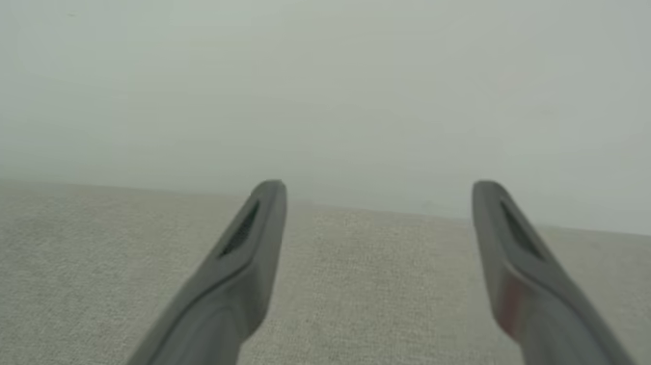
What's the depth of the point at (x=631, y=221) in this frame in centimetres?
about 63.3 cm
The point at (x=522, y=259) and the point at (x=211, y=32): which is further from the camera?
the point at (x=211, y=32)
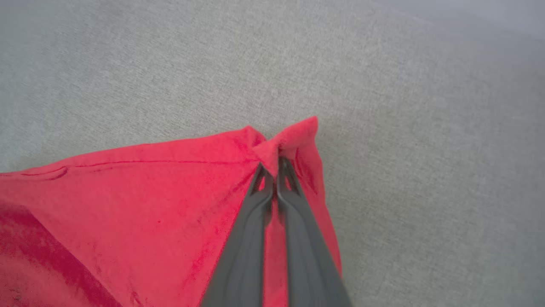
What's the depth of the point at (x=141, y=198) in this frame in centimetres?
about 19.2 cm
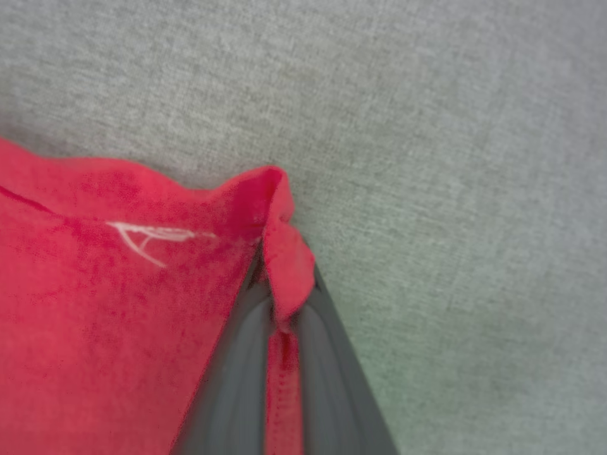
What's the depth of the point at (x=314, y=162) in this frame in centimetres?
about 9.2 cm
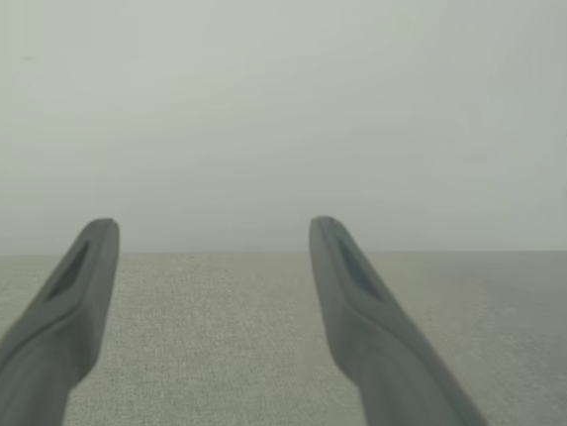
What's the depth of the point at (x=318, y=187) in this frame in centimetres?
about 72.0 cm
